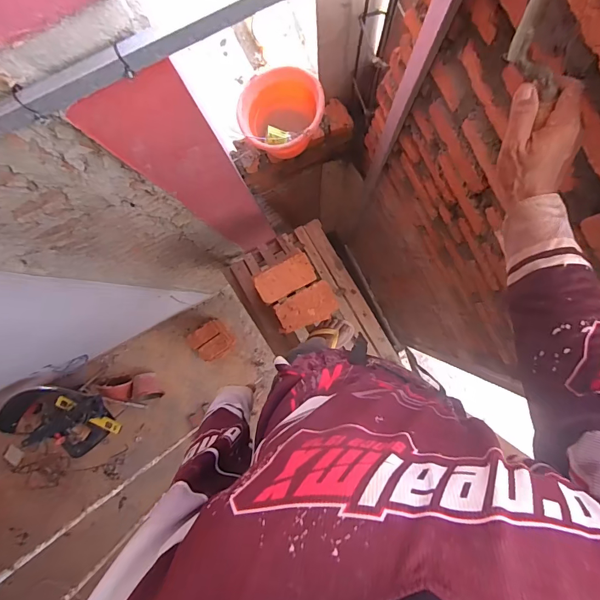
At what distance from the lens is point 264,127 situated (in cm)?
127.9

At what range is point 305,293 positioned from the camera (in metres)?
1.36

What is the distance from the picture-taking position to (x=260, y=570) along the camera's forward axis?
202mm

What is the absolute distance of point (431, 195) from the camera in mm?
1032

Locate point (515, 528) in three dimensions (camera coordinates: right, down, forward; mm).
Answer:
(112, 119, 198)

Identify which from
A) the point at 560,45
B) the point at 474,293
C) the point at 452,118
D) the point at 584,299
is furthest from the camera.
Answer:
the point at 474,293

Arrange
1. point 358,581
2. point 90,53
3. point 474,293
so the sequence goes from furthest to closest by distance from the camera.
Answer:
point 474,293 > point 90,53 > point 358,581

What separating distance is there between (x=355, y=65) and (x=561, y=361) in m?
1.14

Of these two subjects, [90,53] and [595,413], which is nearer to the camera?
[595,413]

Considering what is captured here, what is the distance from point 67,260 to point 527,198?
4.158 feet

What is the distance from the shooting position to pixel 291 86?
1.21 meters

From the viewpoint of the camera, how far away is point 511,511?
0.21 meters

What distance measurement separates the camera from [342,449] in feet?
0.89

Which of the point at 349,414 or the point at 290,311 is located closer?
the point at 349,414

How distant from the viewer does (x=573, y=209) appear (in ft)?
1.85

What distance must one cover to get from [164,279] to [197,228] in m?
0.65

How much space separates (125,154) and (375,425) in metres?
0.75

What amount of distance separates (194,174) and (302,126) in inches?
17.37

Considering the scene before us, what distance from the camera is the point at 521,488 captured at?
0.23 metres

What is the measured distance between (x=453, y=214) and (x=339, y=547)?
93.5 centimetres

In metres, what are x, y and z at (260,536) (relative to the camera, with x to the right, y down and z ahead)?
(-0.022, 0.132, 0.216)

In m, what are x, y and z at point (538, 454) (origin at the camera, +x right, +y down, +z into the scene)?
(0.242, 0.158, 0.391)

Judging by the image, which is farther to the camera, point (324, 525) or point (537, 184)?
point (537, 184)
